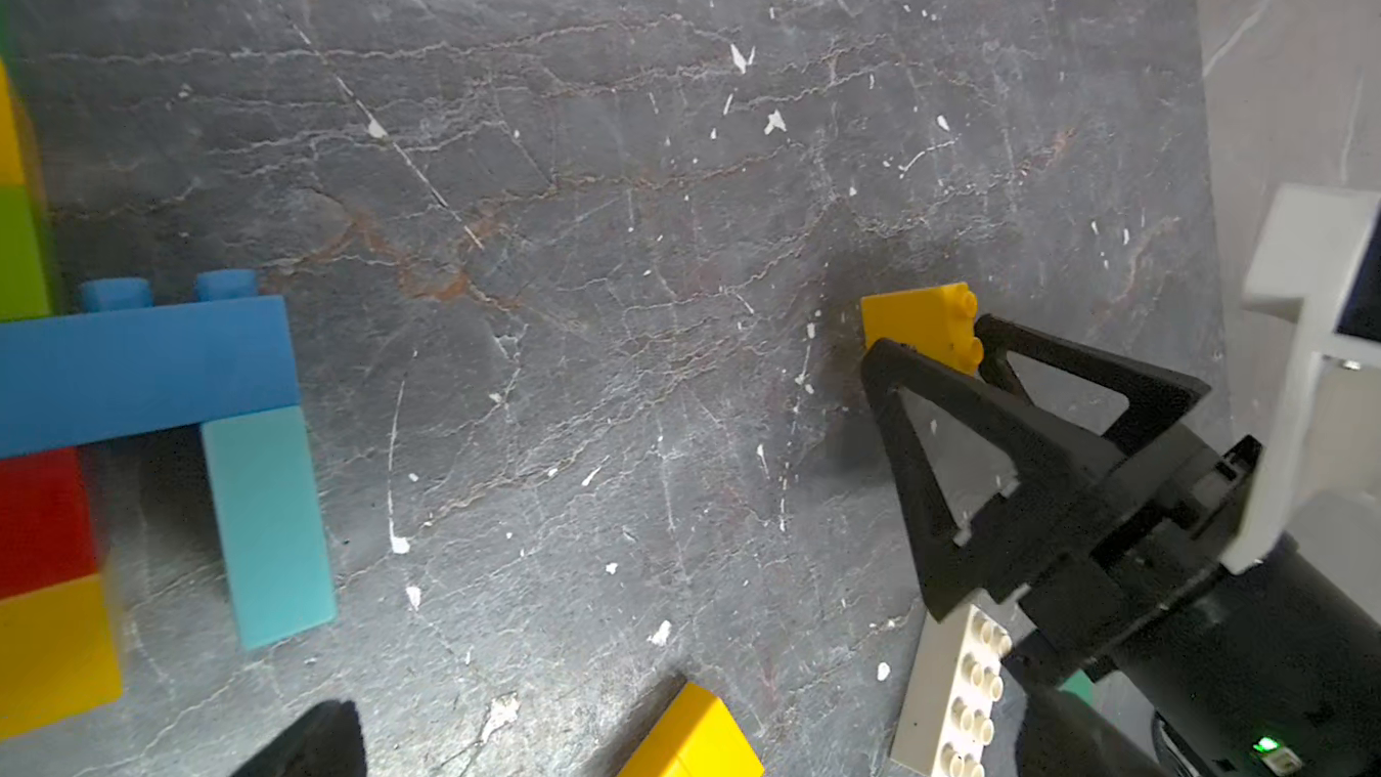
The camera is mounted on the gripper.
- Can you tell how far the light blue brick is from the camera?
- About 12.1 cm.
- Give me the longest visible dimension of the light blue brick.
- It's 3.8 cm long.
